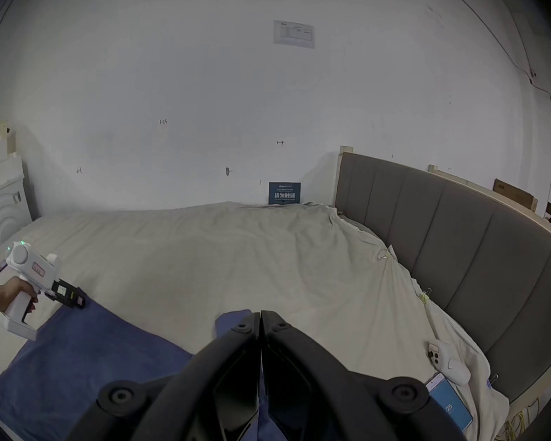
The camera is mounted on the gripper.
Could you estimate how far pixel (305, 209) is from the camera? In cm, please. I'd say 99.7 cm.
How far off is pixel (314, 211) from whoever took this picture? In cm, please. It's 94.9 cm away.
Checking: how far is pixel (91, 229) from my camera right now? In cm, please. Close to 65.8 cm.
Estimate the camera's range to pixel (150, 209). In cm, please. Pixel (150, 209) sits about 99.8 cm away.
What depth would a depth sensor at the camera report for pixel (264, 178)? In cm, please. Roughly 105.7 cm from the viewpoint.
